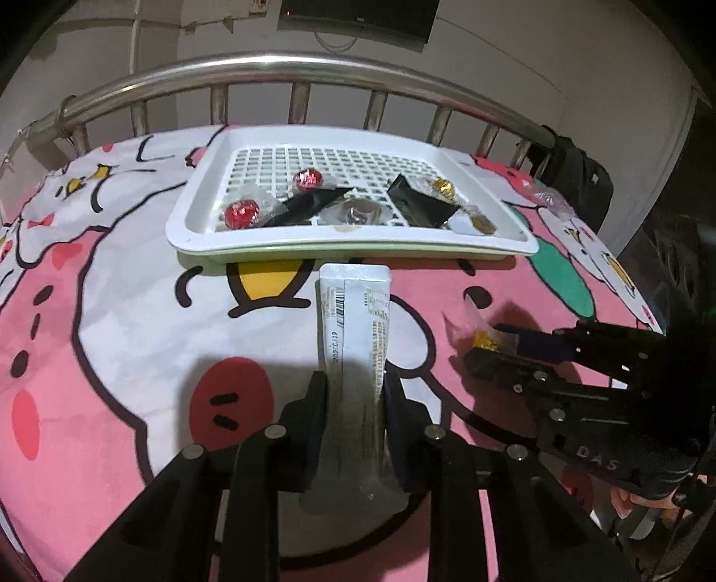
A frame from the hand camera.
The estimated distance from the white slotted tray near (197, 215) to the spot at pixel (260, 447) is 17.1 cm.
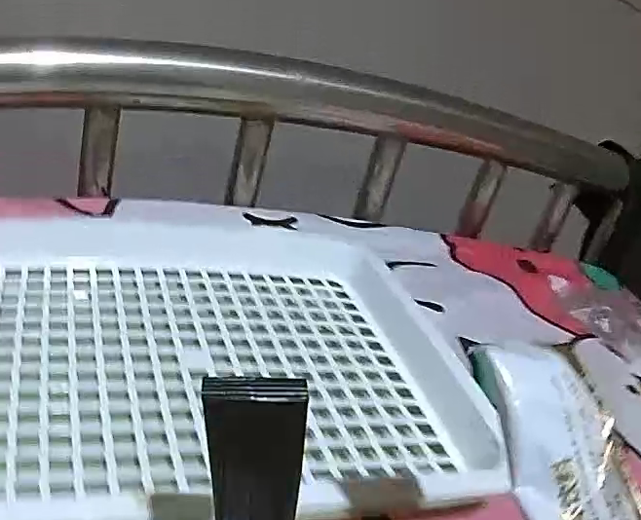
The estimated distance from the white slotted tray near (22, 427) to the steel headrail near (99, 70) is 30.8 cm.
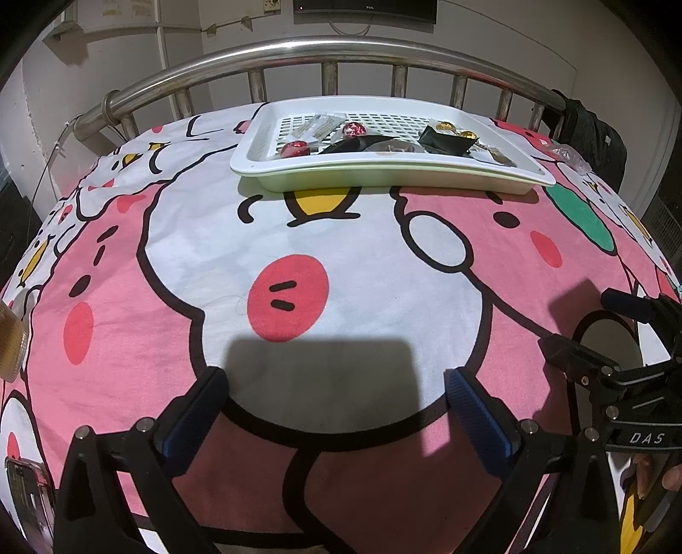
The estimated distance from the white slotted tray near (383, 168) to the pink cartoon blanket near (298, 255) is 9.3 cm.
